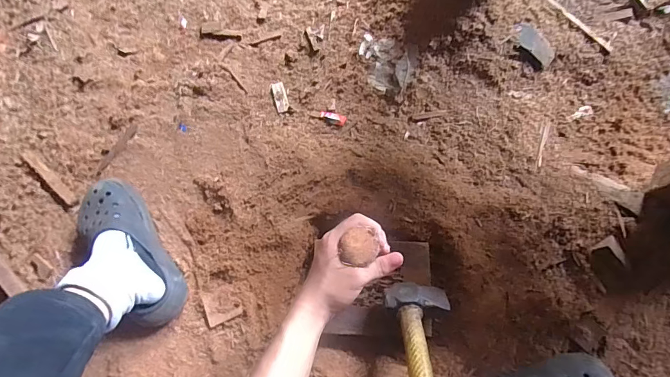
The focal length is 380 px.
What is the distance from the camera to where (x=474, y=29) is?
697mm

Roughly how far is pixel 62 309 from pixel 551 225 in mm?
683

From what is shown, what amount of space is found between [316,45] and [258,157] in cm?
25.4

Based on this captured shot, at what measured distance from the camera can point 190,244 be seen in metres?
0.656

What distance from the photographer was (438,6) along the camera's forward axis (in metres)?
0.706

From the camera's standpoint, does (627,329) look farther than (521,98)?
No

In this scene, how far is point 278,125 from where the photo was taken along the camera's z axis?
708 millimetres

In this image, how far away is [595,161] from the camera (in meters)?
0.651

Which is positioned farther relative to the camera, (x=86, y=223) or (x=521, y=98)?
(x=521, y=98)

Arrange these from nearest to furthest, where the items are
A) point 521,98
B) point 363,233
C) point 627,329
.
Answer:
point 363,233
point 627,329
point 521,98

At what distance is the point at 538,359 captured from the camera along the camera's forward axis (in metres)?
0.577

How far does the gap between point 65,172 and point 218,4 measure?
44.5 centimetres

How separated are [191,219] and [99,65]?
0.384m

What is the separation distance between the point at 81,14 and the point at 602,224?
105.3 cm

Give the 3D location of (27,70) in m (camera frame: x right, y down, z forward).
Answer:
(-0.611, -0.234, 0.763)

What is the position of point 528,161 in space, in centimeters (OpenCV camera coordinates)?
(33.6, -4.7, 66.6)

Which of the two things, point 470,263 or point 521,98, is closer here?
point 470,263

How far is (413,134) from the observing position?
68.1cm

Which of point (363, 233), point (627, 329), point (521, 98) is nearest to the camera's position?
point (363, 233)

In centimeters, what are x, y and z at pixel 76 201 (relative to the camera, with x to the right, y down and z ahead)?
(-46.2, 2.2, 68.7)

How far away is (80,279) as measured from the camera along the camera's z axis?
19.52 inches

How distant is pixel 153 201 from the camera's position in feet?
2.240

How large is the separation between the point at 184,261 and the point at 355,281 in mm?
374
